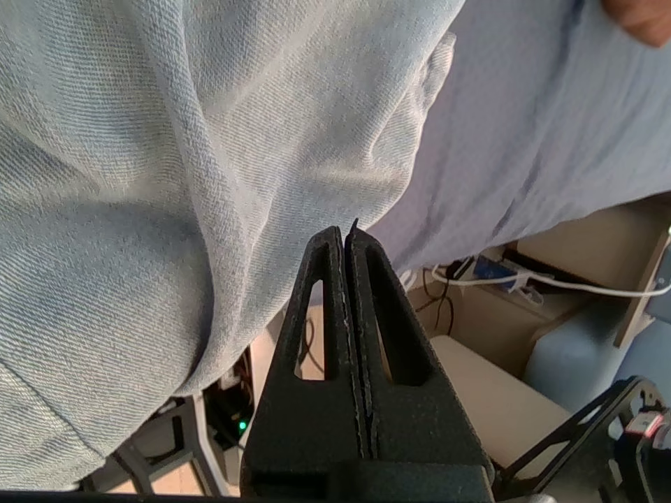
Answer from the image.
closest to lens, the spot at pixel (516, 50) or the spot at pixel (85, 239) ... spot at pixel (85, 239)
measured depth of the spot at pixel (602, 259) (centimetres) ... 115.6
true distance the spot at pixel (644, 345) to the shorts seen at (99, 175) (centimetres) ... 143.3
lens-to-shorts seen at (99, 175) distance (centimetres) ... 11.5
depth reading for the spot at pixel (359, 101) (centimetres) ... 17.1
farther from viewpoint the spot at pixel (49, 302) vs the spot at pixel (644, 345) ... spot at pixel (644, 345)
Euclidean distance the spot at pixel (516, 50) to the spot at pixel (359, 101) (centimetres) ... 13.9
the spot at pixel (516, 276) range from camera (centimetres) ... 132.9
